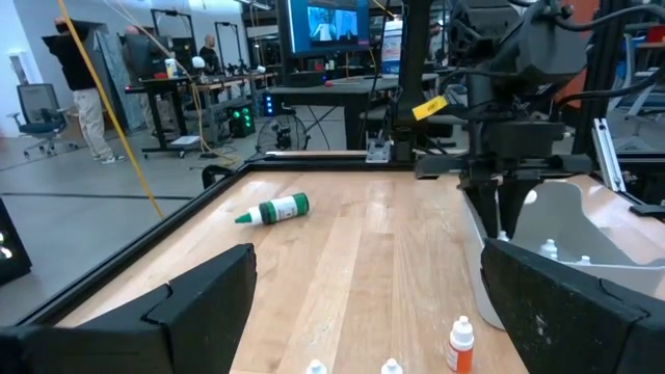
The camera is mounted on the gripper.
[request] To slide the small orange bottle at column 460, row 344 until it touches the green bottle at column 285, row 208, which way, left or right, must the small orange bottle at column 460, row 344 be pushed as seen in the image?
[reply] Left
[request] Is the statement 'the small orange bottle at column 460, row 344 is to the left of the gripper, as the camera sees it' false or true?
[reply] False
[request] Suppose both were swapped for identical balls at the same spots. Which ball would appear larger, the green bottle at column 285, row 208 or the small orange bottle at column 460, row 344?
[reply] The small orange bottle
